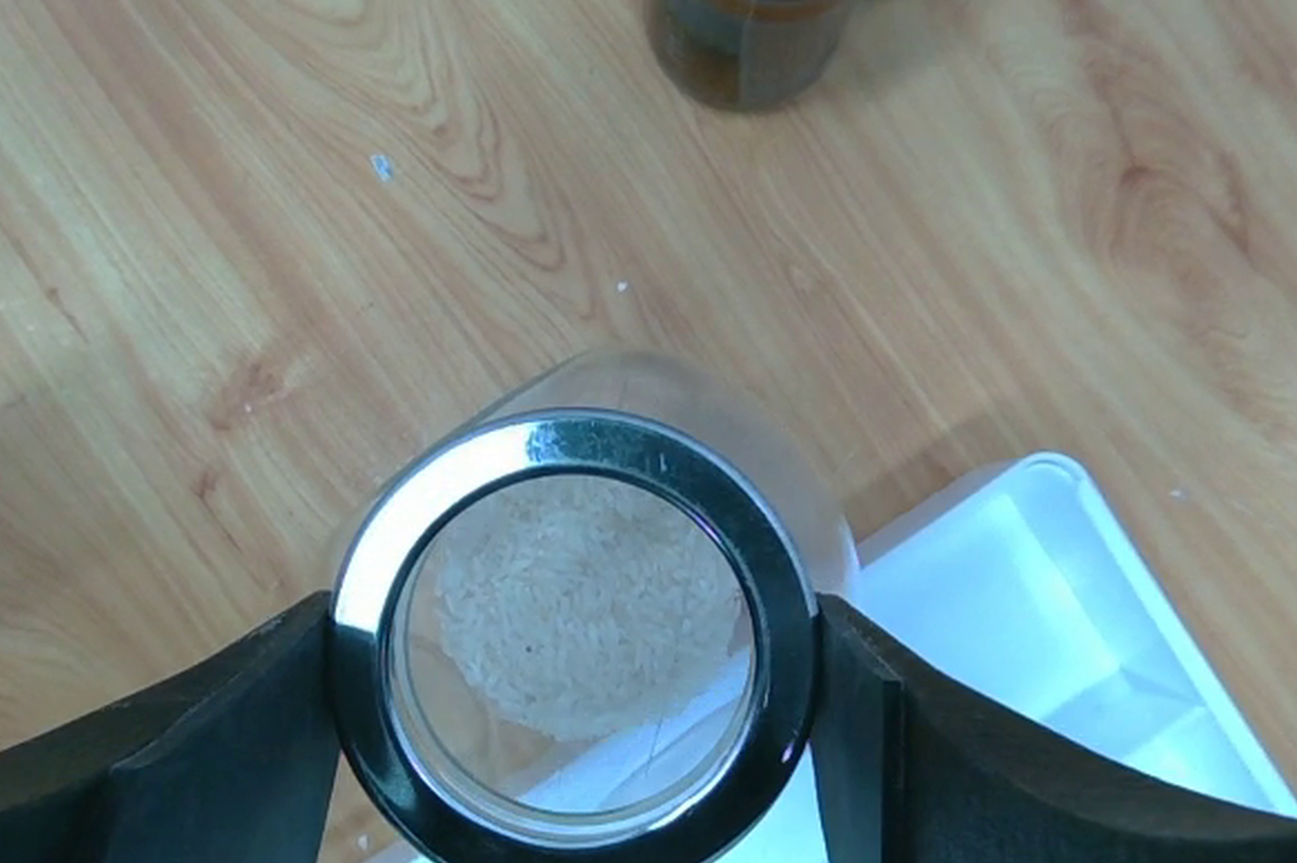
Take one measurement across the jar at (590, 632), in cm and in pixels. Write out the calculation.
Actual span ≈ 6.7 cm
Edge pixels: (445, 438), (741, 833)
Apparent span = sqrt((741 - 445)^2 + (833 - 438)^2) = 494 px
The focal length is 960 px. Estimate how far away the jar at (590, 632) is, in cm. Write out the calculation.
Distance from the camera = focal length * actual span / apparent span = 960 * 6.7 / 494 = 13.0 cm
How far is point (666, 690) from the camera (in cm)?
13.7
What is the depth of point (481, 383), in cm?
29.1
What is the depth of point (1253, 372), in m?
0.29
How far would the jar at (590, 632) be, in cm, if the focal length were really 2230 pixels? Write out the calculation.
Distance from the camera = focal length * actual span / apparent span = 2230 * 6.7 / 494 = 30.2 cm
